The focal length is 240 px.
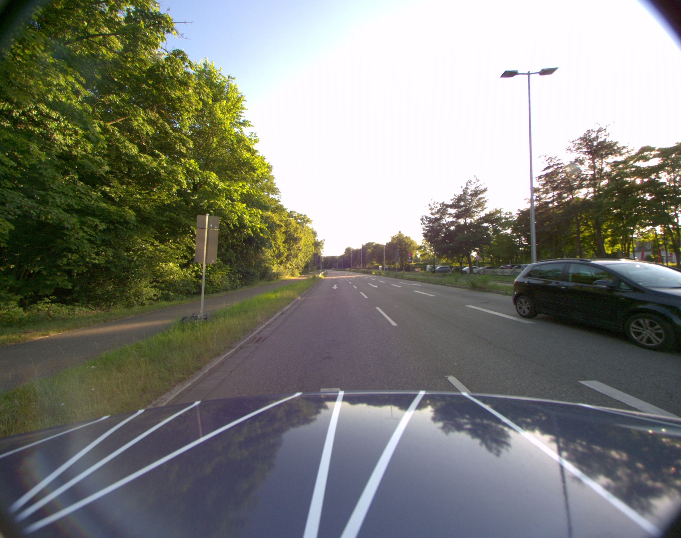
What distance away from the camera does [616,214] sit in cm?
2967

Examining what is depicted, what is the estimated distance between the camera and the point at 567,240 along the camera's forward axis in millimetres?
41951

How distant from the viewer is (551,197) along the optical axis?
133ft

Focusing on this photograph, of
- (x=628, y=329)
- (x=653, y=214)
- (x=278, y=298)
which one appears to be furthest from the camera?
(x=653, y=214)

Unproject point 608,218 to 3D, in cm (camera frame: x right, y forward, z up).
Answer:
(3722, 3339, 739)

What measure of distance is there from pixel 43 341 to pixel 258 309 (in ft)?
16.1

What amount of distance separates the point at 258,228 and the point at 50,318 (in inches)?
328

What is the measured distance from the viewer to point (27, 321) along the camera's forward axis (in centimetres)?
665

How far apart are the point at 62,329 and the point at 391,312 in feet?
30.9

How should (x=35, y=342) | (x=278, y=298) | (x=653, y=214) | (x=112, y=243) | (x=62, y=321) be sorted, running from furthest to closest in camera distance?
(x=653, y=214)
(x=278, y=298)
(x=112, y=243)
(x=62, y=321)
(x=35, y=342)

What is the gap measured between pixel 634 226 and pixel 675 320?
129 ft

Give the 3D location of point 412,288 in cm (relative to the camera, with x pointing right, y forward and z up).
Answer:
(513, 1749, -121)

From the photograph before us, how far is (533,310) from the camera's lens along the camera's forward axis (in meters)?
6.19

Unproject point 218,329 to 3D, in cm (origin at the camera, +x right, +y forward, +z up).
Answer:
(-284, 551, -132)

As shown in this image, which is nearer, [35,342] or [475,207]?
[35,342]

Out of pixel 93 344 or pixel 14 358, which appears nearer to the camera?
pixel 14 358

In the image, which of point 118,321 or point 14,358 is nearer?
point 14,358

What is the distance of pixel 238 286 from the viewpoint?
17.6 metres

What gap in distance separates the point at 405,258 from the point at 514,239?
3161 centimetres

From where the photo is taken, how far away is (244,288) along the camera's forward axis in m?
18.9

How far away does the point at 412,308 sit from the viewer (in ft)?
30.7

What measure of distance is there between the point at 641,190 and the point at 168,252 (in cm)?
4714

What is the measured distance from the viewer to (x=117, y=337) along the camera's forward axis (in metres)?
5.76
